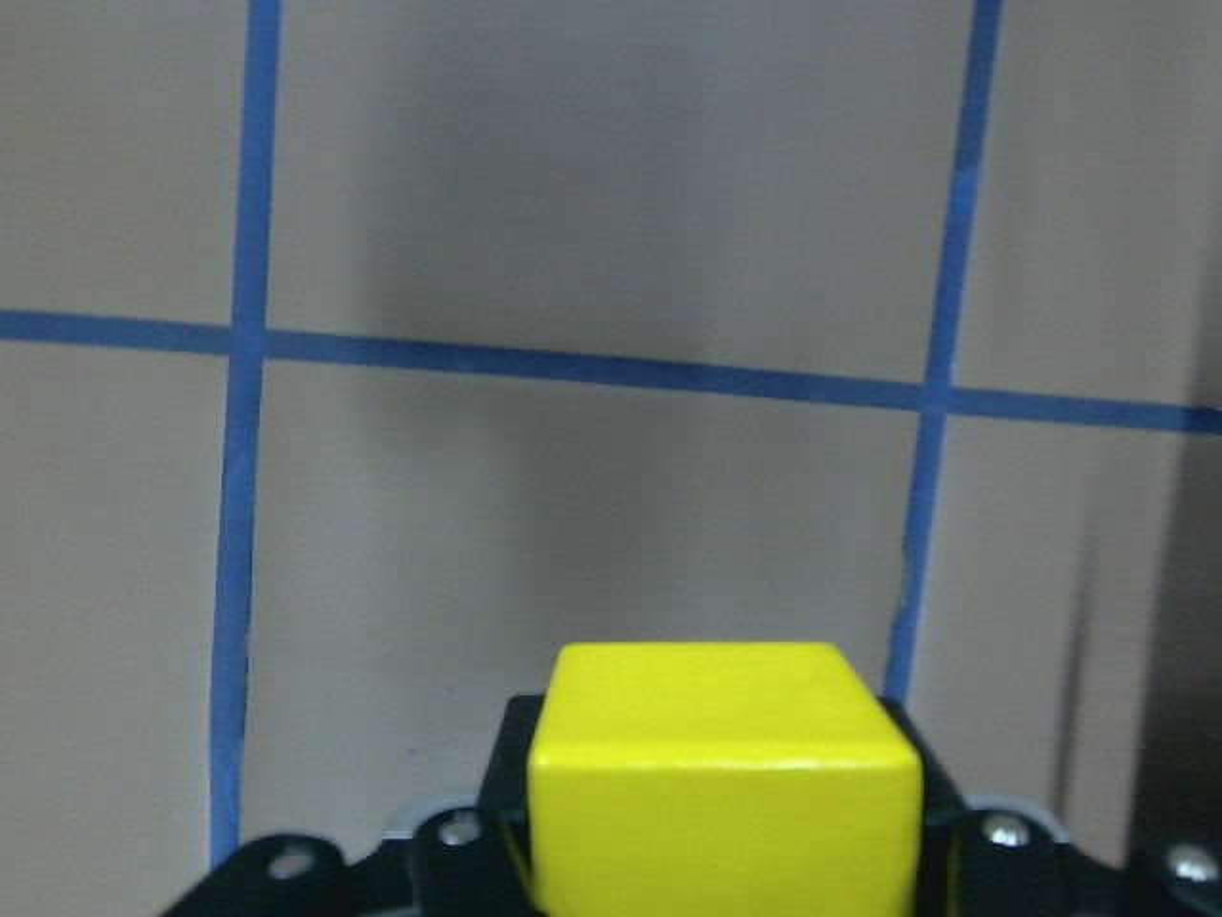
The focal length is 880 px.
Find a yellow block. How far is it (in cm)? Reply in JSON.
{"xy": [711, 778], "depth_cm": 11.4}
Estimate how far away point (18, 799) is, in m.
0.317
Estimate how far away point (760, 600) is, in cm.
34.6
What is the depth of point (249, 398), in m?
0.313
